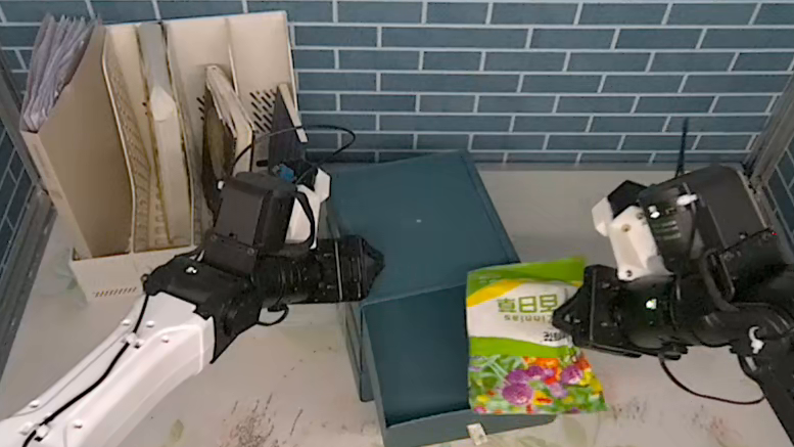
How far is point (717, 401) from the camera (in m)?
0.568
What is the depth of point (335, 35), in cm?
107.8
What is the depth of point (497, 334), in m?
0.715
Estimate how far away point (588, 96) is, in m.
1.163
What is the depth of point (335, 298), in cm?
74.5
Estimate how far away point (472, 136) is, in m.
1.240
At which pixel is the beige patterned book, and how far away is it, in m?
(228, 124), 0.986 m
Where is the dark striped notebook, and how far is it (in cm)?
(268, 107), 117.5 cm
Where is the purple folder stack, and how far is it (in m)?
(59, 47), 0.951 m
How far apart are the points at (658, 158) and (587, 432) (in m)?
0.547
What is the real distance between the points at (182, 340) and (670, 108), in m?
0.918
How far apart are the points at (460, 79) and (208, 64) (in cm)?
37.0
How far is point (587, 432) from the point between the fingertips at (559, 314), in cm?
31.0
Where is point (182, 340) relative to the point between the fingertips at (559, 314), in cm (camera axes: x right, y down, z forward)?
-31.9, 0.3, -14.9
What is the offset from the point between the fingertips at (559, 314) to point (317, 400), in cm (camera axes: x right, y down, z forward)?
-24.8, 13.6, 25.1
